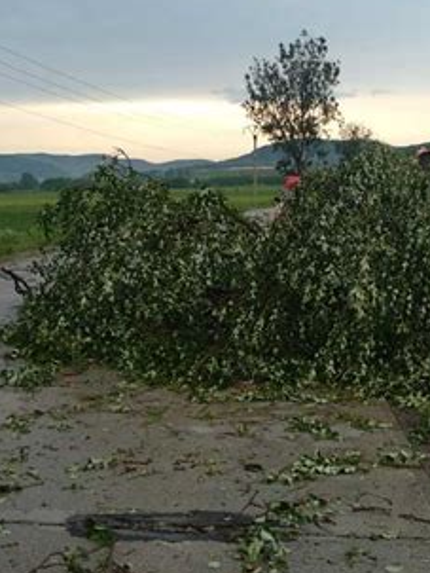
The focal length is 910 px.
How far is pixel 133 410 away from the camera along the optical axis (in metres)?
6.71

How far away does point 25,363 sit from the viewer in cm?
831

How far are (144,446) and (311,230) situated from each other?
107 inches

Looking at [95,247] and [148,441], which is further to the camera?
[95,247]

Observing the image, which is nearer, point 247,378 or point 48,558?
point 48,558

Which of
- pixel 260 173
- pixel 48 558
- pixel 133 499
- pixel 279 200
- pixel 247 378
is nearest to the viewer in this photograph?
pixel 48 558

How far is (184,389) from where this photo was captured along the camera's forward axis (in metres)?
7.32

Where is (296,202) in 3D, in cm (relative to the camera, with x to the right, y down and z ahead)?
(76, -79, 842)

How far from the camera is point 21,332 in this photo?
8958 mm

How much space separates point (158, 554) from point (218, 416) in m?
2.41

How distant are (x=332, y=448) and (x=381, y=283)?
193 centimetres

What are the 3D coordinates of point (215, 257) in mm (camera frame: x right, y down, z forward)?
(2, -262, 8056)

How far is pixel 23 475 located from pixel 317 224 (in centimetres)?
353

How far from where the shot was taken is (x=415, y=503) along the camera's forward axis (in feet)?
15.6

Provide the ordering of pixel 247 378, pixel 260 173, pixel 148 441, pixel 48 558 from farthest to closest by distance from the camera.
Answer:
pixel 260 173
pixel 247 378
pixel 148 441
pixel 48 558

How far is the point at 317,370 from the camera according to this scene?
730cm

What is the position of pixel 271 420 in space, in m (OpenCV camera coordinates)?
(0.40, 0.92, 6.40)

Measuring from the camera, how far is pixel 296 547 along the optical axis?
4.22 meters

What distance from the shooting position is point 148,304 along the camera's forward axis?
8.05 m

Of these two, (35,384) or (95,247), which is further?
(95,247)

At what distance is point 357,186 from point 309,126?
28839mm

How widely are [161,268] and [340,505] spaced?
379 cm

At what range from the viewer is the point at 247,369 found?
291 inches
